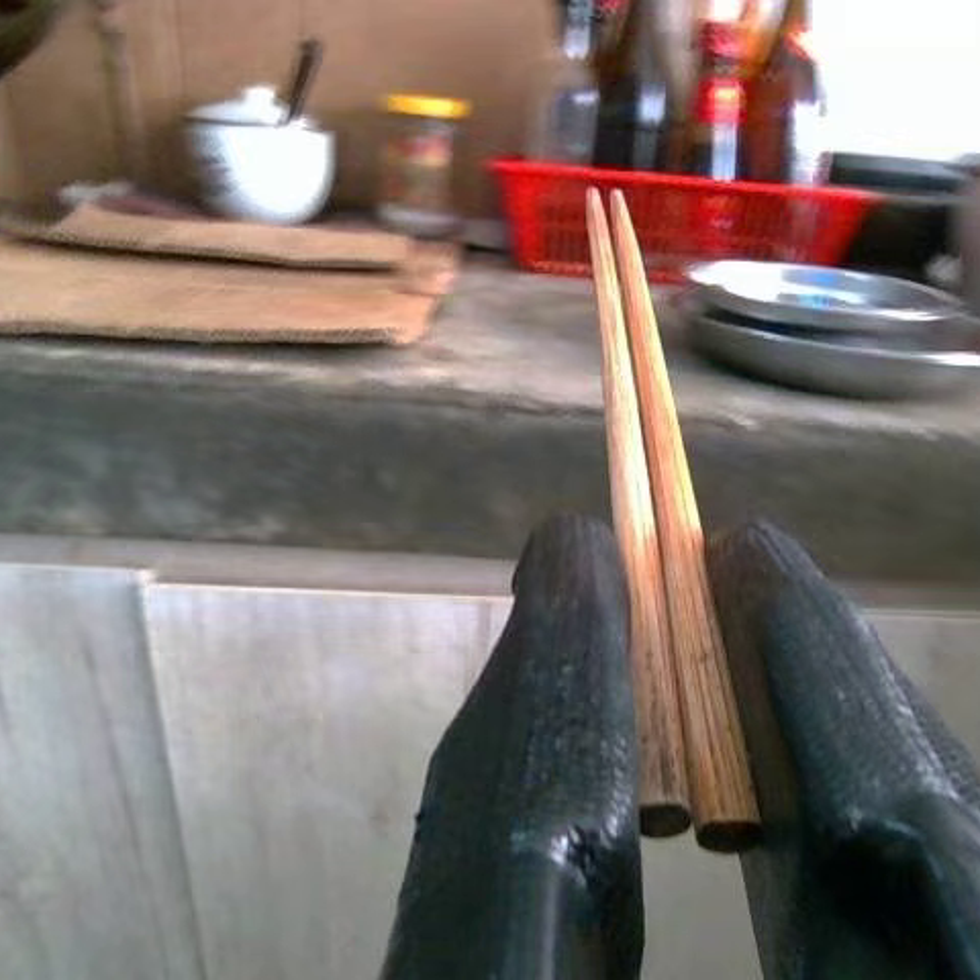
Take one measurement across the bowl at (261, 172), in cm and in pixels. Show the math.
Actual size ≈ 11.8 cm
Edge pixels: (194, 172), (331, 172)
Apparent size = 331 − 194 = 137 px
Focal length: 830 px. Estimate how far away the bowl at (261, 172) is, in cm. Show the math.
Depth = focal length × actual size ÷ apparent size = 830 × 11.8 ÷ 137 = 71.5 cm
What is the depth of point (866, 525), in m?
0.39
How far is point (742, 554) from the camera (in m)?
0.09
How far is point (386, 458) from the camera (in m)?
0.36
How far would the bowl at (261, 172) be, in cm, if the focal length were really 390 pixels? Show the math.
Depth = focal length × actual size ÷ apparent size = 390 × 11.8 ÷ 137 = 33.6 cm
